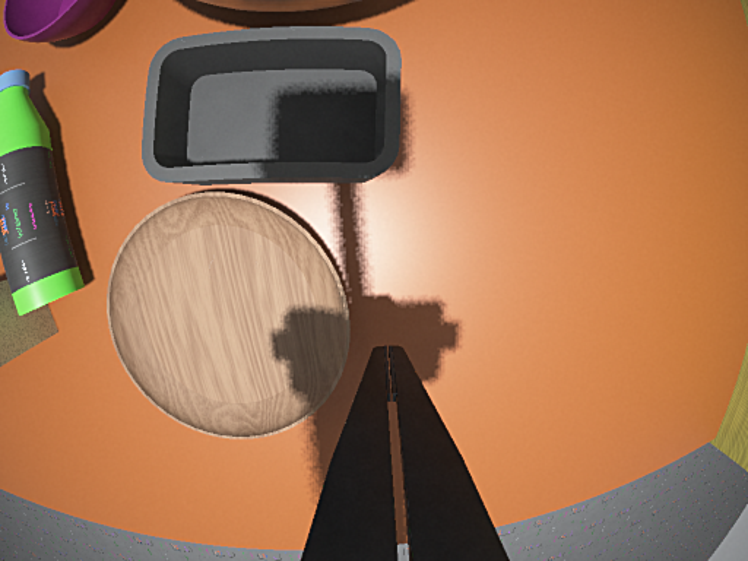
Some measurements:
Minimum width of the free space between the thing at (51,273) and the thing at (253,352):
0.9 inches
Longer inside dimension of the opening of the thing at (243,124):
4.5 inches
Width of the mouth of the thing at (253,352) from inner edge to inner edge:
6.2 inches
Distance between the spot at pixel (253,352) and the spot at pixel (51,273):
5.7 inches
